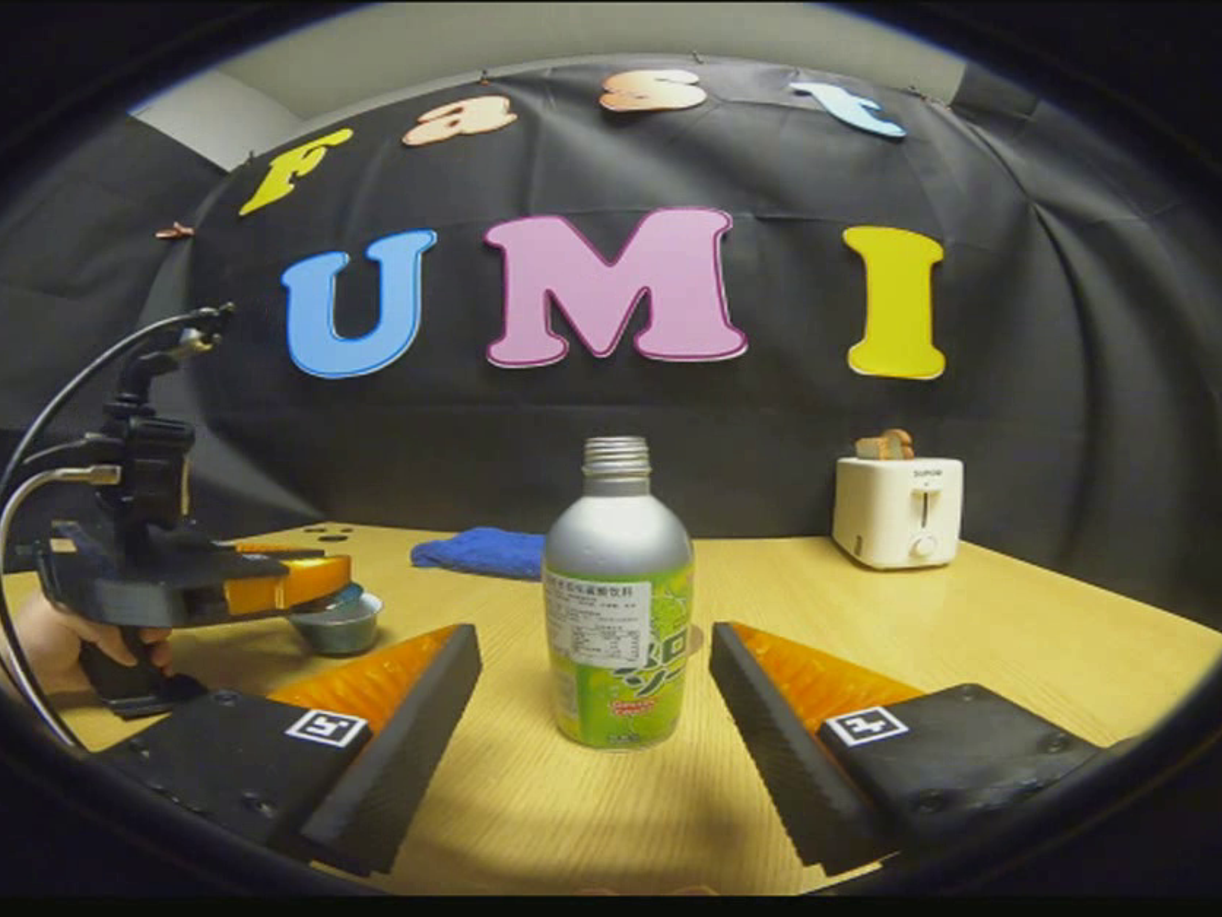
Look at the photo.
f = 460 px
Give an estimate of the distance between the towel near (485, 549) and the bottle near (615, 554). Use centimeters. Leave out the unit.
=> 47
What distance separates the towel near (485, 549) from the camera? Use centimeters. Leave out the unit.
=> 61
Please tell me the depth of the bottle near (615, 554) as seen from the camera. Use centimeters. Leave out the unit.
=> 18
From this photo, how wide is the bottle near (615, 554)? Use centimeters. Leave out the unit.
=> 6
